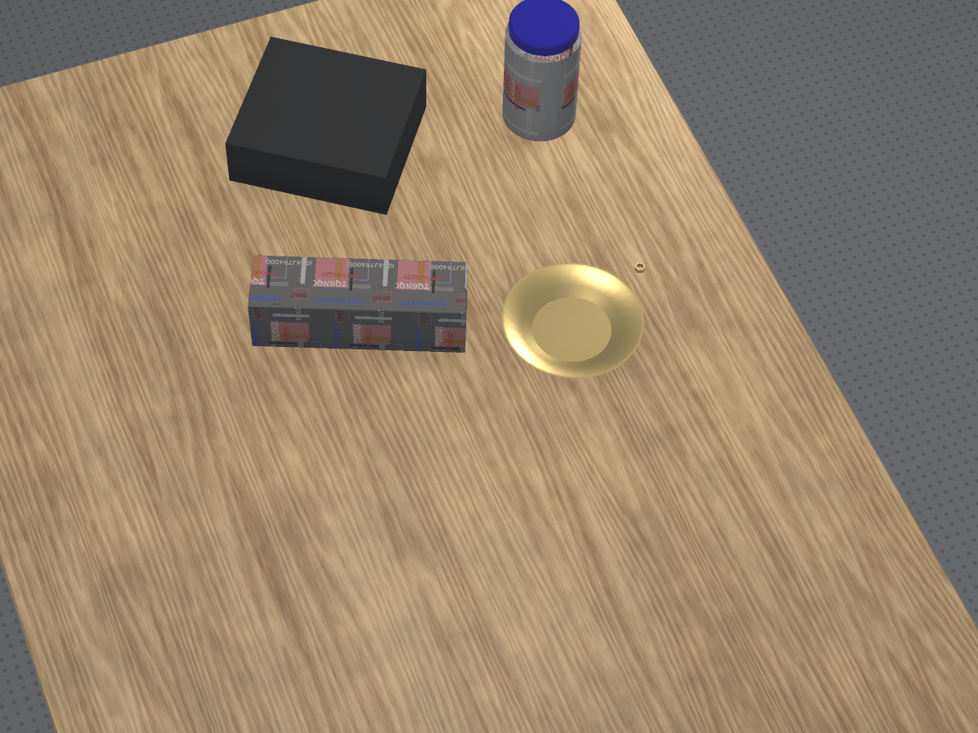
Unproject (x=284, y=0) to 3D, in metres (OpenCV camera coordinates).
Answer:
(-0.321, -0.574, 3.685)

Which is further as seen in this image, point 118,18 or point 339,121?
point 118,18

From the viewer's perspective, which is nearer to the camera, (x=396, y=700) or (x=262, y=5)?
(x=396, y=700)

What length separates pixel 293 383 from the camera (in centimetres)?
232.6

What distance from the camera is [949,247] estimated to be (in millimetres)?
3434

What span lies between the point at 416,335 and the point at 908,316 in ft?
4.047

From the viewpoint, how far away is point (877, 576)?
221.5 centimetres

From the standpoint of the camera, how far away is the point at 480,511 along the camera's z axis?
88.46 inches

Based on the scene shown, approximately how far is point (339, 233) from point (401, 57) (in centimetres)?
25.1

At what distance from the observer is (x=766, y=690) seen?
7.037ft

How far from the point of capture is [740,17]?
3684mm

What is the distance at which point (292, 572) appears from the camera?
2.205 meters

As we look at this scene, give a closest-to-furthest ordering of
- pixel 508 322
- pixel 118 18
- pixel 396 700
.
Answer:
pixel 396 700
pixel 508 322
pixel 118 18

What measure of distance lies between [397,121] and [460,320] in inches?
10.13

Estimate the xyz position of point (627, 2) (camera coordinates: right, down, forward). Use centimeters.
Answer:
(21.7, -57.2, 369.7)

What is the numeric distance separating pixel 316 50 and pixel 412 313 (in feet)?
1.187

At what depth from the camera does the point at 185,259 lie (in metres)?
2.410

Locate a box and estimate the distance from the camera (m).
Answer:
(358, 304), 2.298 m
